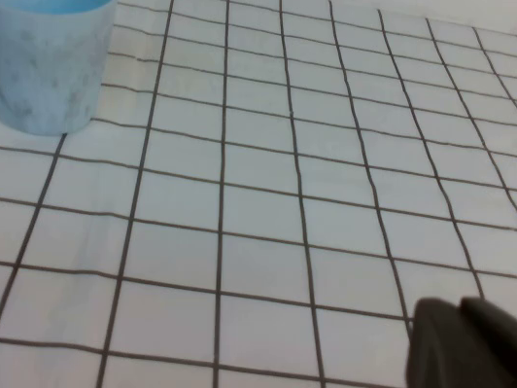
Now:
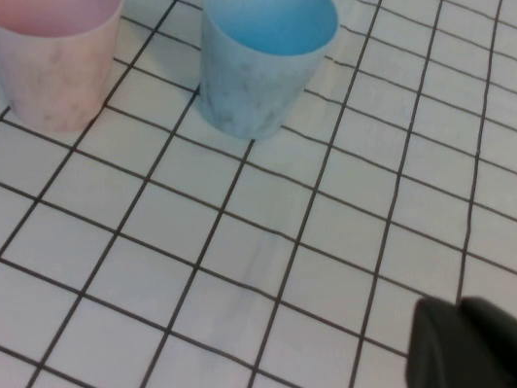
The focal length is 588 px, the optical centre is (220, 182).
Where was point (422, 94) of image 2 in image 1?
[228, 75]
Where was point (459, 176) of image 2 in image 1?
[279, 135]
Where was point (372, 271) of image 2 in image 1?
[216, 230]
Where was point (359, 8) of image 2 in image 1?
[152, 15]
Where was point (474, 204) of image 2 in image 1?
[299, 155]
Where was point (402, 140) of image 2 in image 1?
[219, 114]
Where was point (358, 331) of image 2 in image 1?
[213, 287]
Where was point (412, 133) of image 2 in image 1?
[227, 107]
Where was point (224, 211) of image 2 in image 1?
[41, 205]
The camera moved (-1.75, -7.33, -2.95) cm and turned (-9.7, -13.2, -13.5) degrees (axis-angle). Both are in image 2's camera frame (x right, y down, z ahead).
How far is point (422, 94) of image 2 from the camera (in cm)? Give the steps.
In image 1: (228, 75)
Lens distortion: small
With the camera's turn undone = (228, 75) rotated by (9.7, 13.2, 13.5) degrees = (409, -16)
Parallax in y = -16 − 94 = -110 px
Pixels from centre = -16 − 182 = -198 px
Depth = (focal length × move down − pixels from centre × move ahead) ÷ parallax = (588 × (-7.33) − (-198) × (-2.95)) ÷ (-110) = (-4310.04 − 584.1) ÷ (-110) = -4894.14 ÷ (-110) = 44.5 cm
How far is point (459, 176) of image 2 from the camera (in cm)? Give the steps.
In image 1: (279, 135)
Lens distortion: small
With the camera's turn undone = (279, 135) rotated by (9.7, 13.2, 13.5) degrees = (447, 61)
Parallax in y = 61 − 176 = -115 px
Pixels from centre = 61 − 182 = -121 px
Depth = (focal length × move down − pixels from centre × move ahead) ÷ parallax = (588 × (-7.33) − (-121) × (-2.95)) ÷ (-115) = (-4310.04 − 356.95) ÷ (-115) = -4666.99 ÷ (-115) = 40.6 cm
